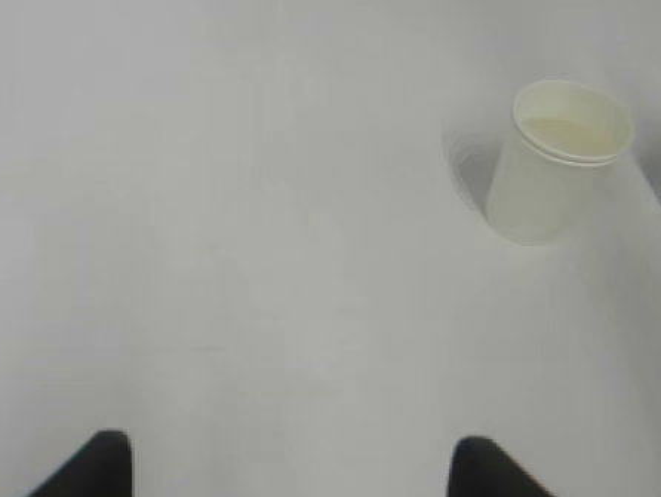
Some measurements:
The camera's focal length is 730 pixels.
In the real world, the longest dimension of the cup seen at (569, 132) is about 99 millimetres.
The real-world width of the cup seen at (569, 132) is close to 57 millimetres.
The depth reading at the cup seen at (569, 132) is 458 millimetres.
